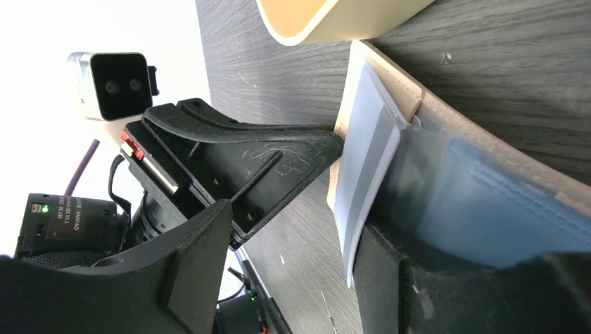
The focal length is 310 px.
The depth at the point at (95, 118) is 193 mm.
Looking at the point at (527, 296) and the point at (570, 73), what sits nearer the lens is the point at (527, 296).
The depth of the point at (413, 87) is 107 mm.
